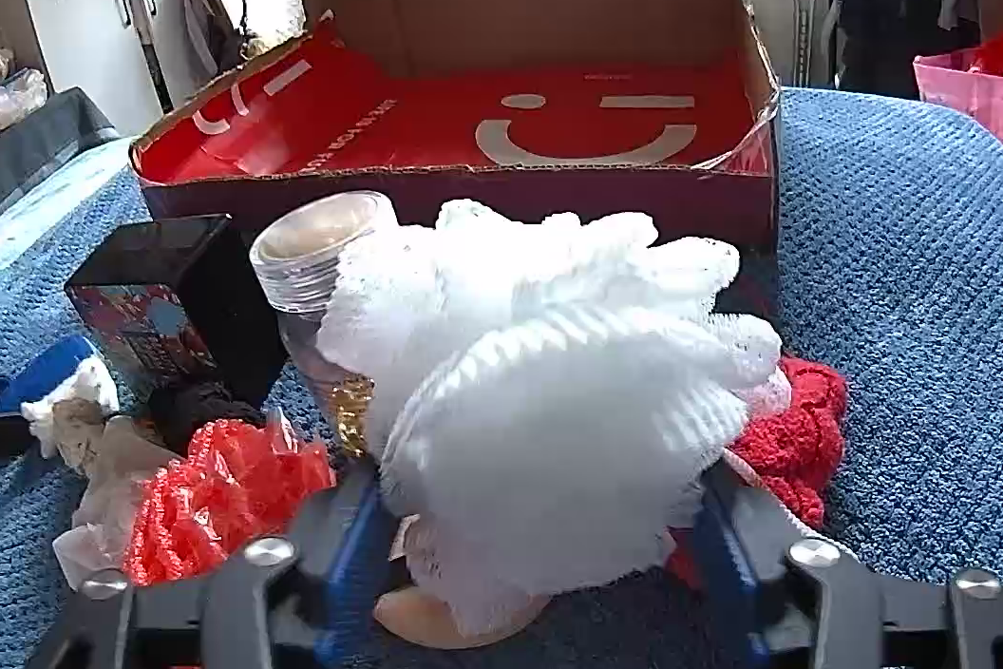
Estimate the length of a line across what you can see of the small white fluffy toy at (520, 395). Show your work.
Actual span ≈ 6.6 cm
Opposite edges: (374, 456), (717, 315)
Apparent span = sqrt((717 - 374)^2 + (456 - 315)^2) = 371 px
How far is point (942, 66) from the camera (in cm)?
71.8
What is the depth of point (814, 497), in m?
0.12
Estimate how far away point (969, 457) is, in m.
0.14
